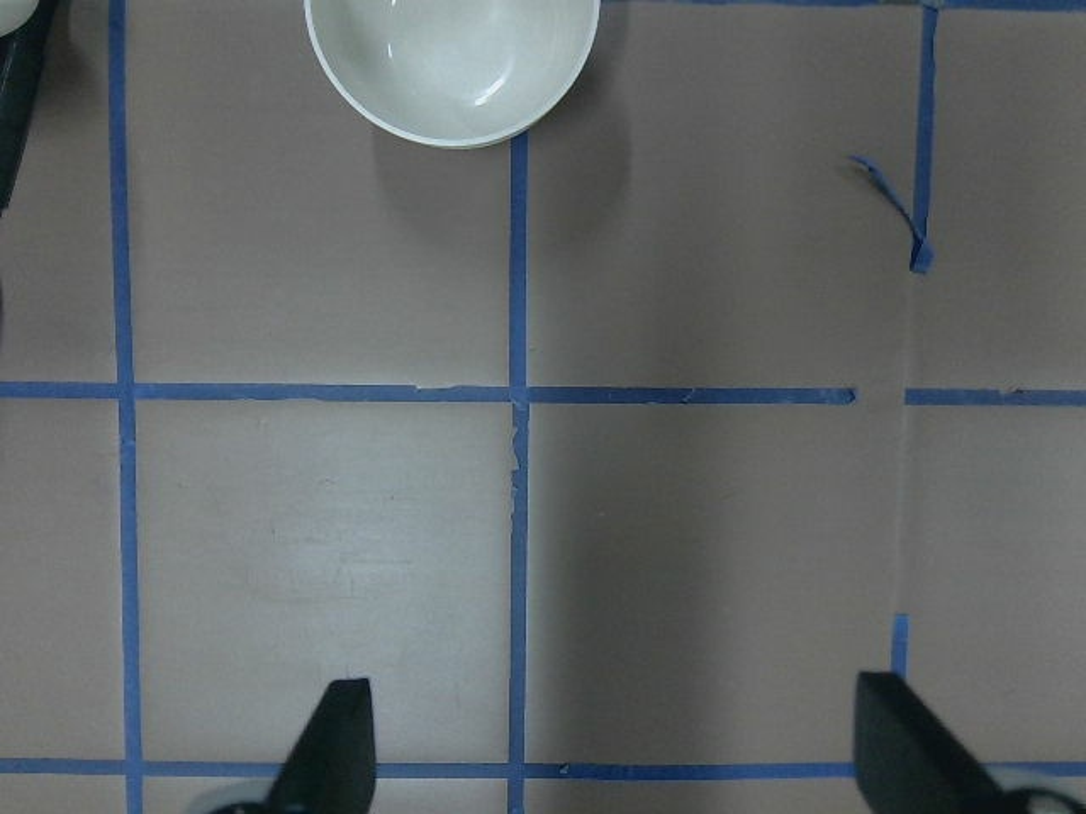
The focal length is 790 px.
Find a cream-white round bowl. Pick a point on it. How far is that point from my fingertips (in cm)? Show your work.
Where the fingertips would meet: at (608, 692), depth: about 16.0 cm
Cream-white round bowl: at (443, 72), depth: about 46.5 cm
Ahead = object depth - fingertip depth = 46.5 - 16.0 = 30.5 cm
Right of the fingertips: about -7.4 cm
Down from the fingertips: about -25.7 cm
Total distance = sqrt(ahead^2 + right^2 + down^2) = sqrt(30.5^2 + (-7.4)^2 + (-25.7)^2) = 40.6 cm
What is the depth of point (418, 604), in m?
0.494
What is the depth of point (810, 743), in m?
0.503
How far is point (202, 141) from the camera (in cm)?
47.2
